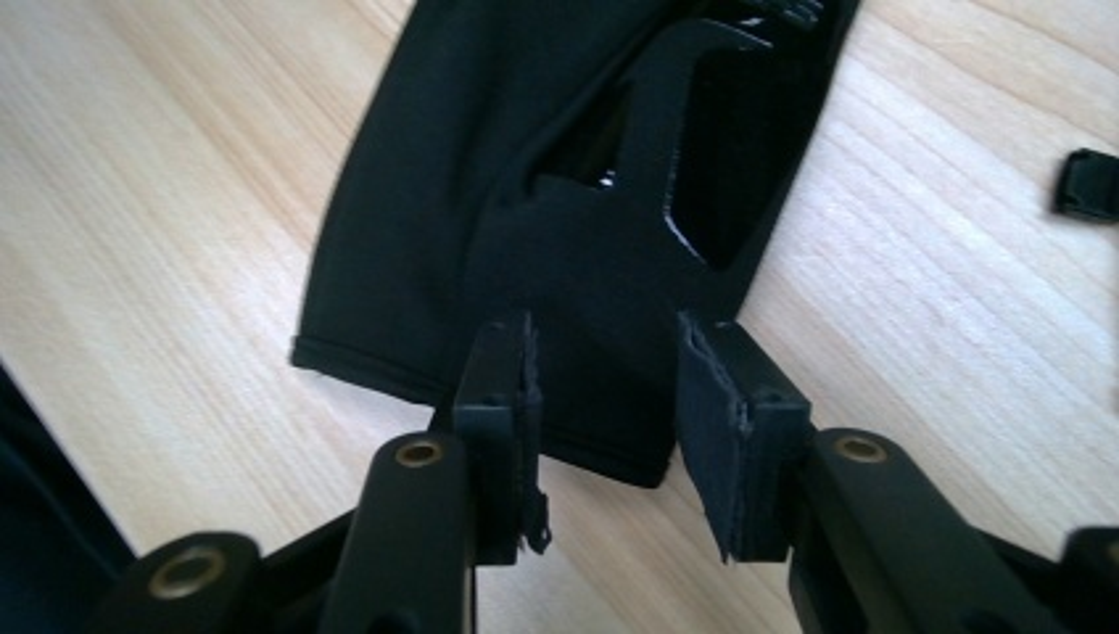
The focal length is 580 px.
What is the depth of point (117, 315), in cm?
15.2
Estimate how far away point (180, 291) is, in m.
0.150
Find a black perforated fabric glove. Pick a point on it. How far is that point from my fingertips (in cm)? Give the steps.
Where the fingertips would meet: at (603, 350), depth: about 11.2 cm
Black perforated fabric glove: at (581, 143), depth: about 12.6 cm
Ahead = object depth - fingertip depth = 12.6 - 11.2 = 1.4 cm
Right of the fingertips: about -0.4 cm
Down from the fingertips: about -4.4 cm
Distance = sqrt(ahead^2 + right^2 + down^2) = sqrt(1.4^2 + (-0.4)^2 + (-4.4)^2) = 4.6 cm
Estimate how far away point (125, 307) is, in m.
0.152
